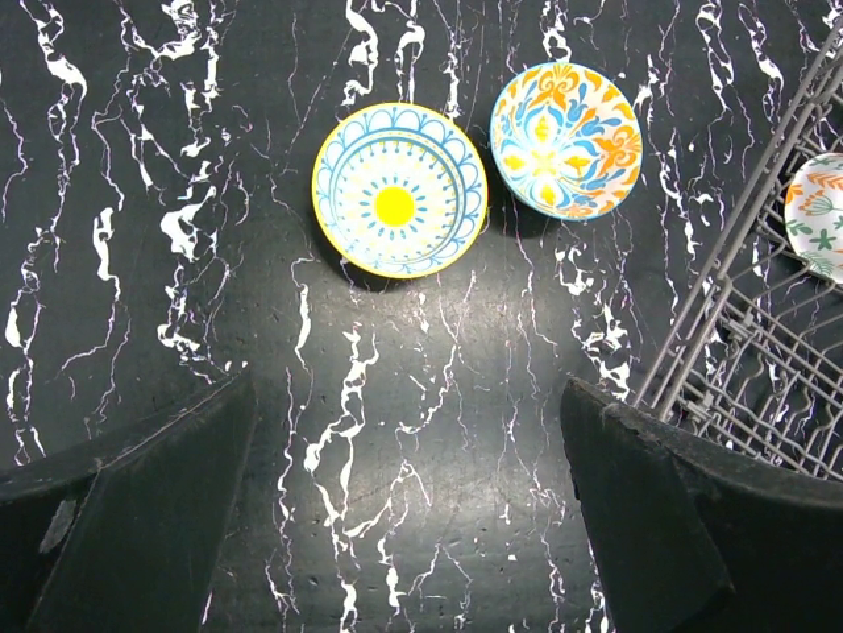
Prompt: Is the orange floral bowl seen at <567, 132> within a radius of 30 in around the gripper fingertips?
A: Yes B: No
Response: A: Yes

